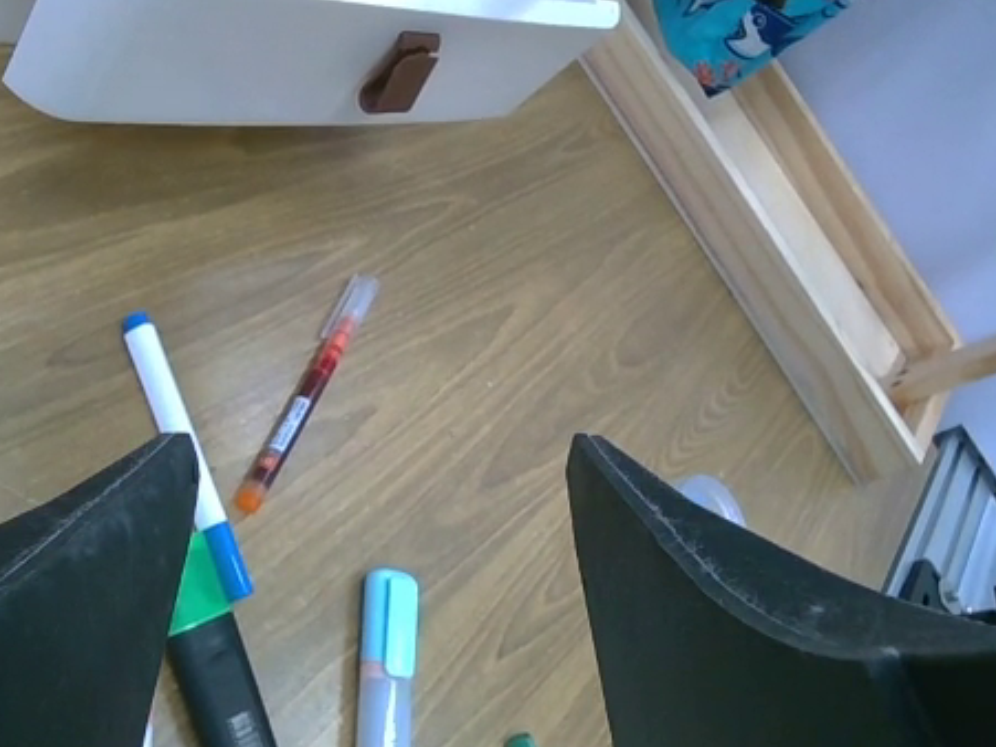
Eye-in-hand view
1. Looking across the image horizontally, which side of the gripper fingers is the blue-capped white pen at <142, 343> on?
left
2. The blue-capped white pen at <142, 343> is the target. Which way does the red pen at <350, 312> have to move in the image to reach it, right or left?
left
